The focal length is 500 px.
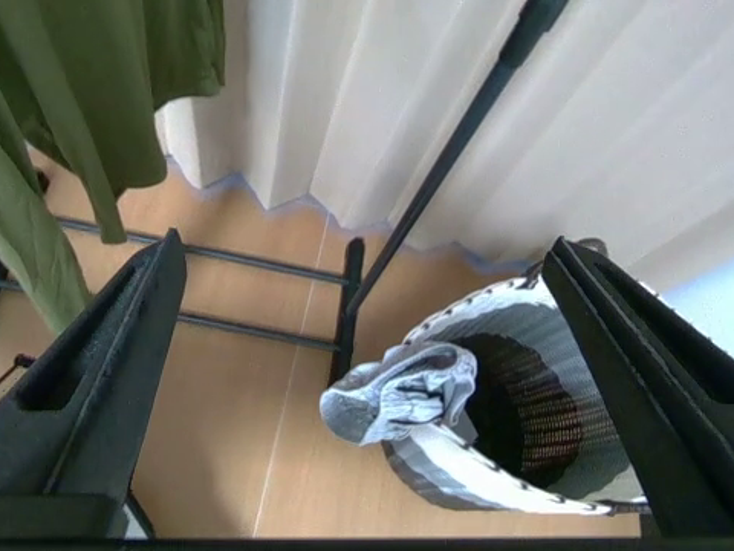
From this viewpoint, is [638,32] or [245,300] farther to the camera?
[245,300]

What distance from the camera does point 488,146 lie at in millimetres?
970

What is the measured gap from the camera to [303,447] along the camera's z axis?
979mm

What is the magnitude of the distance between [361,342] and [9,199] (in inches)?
29.89

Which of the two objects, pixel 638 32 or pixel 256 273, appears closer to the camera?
pixel 638 32

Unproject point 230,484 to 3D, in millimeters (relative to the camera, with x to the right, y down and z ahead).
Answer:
(-257, 395, 914)

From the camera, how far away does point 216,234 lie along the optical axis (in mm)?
1107

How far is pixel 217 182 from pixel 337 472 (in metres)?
0.70

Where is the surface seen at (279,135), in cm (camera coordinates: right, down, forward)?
(-17.5, -27.9, 98.5)

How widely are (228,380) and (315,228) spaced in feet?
1.35

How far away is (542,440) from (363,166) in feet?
2.21

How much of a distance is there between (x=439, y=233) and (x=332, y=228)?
25.9 cm

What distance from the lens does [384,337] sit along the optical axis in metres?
1.12

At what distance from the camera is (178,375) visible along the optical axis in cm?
96.4

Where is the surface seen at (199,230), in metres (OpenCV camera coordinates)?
(-0.376, -0.101, 1.098)

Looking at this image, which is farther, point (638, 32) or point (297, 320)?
point (297, 320)

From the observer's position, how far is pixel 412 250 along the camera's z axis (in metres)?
1.22

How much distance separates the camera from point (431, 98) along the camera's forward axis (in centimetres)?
89.3

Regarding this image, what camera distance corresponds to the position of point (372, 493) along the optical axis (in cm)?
98.8

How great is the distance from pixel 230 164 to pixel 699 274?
1056mm

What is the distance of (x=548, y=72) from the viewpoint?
2.722 feet
